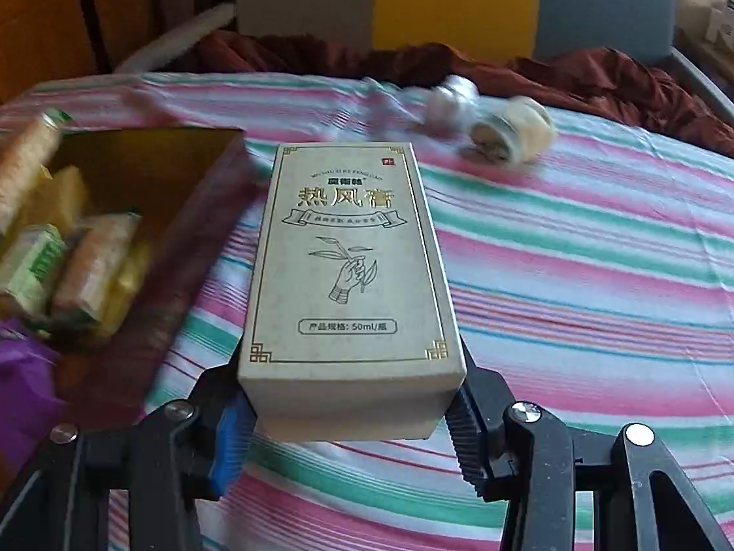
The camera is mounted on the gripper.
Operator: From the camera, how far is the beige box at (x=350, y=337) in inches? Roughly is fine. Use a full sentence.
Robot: From the viewpoint of this photo, the beige box at (x=350, y=337) is 4 inches away.
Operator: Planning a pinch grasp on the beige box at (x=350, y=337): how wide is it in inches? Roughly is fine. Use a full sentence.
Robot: The width of the beige box at (x=350, y=337) is 2 inches.
